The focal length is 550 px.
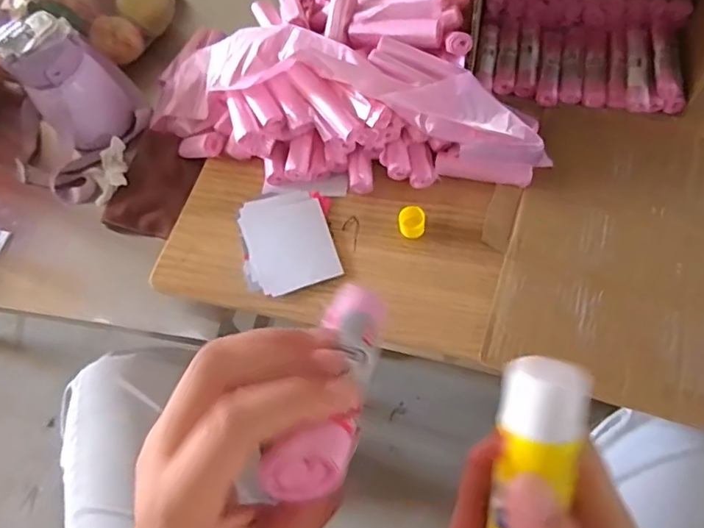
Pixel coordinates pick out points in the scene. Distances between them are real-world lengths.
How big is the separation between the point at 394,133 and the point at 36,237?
52.2 cm

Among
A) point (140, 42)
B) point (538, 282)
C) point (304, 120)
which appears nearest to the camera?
point (538, 282)

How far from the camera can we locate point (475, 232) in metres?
0.638

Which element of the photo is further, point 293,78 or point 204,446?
point 293,78

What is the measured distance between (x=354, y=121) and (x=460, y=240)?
190mm

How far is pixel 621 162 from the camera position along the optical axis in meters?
0.647

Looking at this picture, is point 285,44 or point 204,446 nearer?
point 204,446

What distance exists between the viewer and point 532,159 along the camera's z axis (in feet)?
2.146

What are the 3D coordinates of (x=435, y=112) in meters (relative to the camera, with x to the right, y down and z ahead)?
(0.096, -0.173, 0.601)

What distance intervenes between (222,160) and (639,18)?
23.32 inches

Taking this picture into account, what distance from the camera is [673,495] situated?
496 millimetres

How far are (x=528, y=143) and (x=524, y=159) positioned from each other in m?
0.024

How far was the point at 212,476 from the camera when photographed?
20.0cm

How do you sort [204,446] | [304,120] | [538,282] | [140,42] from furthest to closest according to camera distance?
[140,42] → [304,120] → [538,282] → [204,446]

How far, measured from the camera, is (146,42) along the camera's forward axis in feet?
2.871

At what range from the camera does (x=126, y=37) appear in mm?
851

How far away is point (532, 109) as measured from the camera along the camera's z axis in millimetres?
709

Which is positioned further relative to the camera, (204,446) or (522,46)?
(522,46)

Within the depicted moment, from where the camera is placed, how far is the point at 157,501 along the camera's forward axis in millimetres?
208

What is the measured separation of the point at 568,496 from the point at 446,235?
1.515 ft

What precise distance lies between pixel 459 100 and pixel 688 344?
14.43 inches

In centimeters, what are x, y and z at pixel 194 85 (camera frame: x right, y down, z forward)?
(-22.1, -25.9, 79.6)

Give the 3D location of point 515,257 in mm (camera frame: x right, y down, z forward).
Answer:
(194, -9, 623)
